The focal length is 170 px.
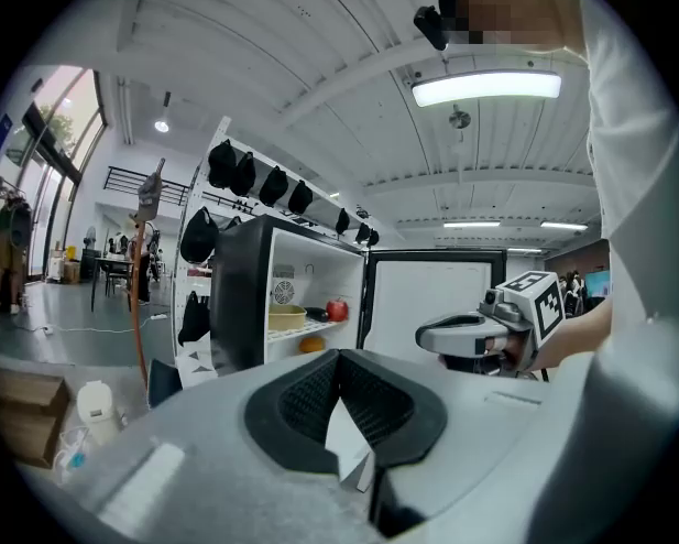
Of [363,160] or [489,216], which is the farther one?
[489,216]

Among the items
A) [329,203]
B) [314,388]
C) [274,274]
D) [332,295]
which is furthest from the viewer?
[329,203]

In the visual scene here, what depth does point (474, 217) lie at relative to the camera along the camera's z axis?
327.6cm

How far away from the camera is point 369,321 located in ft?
1.855

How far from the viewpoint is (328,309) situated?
1.848 ft

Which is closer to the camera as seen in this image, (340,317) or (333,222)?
(340,317)

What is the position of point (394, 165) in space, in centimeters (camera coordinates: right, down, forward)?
(85.5, -164.6, 224.3)

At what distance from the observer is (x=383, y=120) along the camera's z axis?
144.8cm

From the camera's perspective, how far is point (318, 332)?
68.5 centimetres

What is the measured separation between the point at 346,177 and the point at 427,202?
1.825m

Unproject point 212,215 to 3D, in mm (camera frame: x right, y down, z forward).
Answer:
(-661, -295, 717)

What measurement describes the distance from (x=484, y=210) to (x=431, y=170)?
6.367 feet

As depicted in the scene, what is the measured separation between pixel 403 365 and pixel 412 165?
2.878 metres

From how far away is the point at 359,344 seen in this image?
0.589m

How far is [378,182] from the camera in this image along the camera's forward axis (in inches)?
109.52

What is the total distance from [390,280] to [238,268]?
17.24 inches

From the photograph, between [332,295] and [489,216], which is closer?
[332,295]

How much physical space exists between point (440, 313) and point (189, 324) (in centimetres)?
99.9

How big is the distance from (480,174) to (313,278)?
2865mm

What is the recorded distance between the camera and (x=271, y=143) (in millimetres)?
1585

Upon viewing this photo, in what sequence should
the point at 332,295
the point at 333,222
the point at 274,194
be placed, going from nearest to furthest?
the point at 332,295, the point at 274,194, the point at 333,222

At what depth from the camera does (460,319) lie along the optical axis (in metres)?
0.196

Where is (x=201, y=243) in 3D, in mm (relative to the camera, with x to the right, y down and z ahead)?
(-622, -126, 618)
